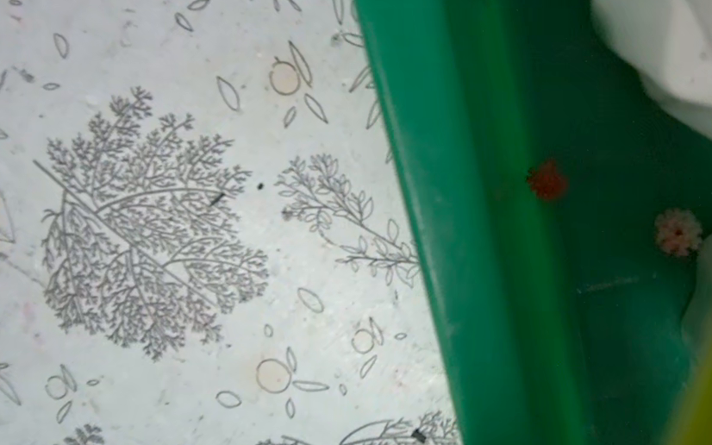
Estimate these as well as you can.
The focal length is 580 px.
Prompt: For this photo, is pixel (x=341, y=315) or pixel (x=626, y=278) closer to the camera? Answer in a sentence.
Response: That would be pixel (x=626, y=278).

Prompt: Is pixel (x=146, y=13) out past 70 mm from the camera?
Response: yes

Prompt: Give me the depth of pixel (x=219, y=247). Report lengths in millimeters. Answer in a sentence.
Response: I'd estimate 165 mm.

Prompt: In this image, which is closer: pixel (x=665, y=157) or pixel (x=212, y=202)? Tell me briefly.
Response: Pixel (x=665, y=157), I think.

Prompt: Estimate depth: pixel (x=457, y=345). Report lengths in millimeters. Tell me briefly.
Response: About 87 mm from the camera.

